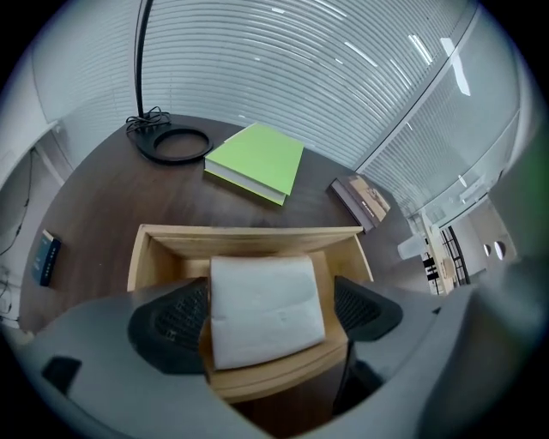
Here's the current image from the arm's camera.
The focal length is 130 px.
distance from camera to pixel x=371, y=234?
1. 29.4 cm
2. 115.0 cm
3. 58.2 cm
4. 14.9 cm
1. 29.4 cm
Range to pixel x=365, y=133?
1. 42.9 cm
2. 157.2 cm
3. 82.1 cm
1. 42.9 cm
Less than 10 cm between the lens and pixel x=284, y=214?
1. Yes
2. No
2. No
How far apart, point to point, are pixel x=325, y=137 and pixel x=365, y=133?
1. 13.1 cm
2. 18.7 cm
2. 18.7 cm
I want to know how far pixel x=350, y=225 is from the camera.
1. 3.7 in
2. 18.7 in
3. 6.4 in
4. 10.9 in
4. 10.9 in
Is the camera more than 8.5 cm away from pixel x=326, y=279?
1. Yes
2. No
1. Yes
